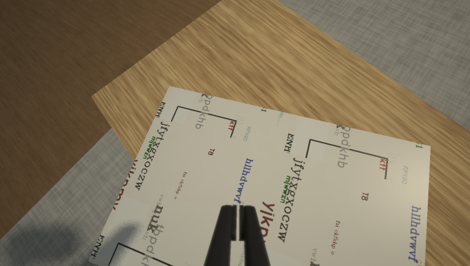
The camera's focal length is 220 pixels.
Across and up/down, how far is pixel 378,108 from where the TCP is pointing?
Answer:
right 15.2 cm; up 0.3 cm
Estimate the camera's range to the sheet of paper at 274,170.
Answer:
22.9 cm
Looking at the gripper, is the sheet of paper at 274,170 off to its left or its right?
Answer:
right
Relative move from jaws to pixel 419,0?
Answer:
right 23.0 cm; up 12.3 cm; forward 25.3 cm
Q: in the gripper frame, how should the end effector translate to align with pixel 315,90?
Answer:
right 8.8 cm; up 1.9 cm
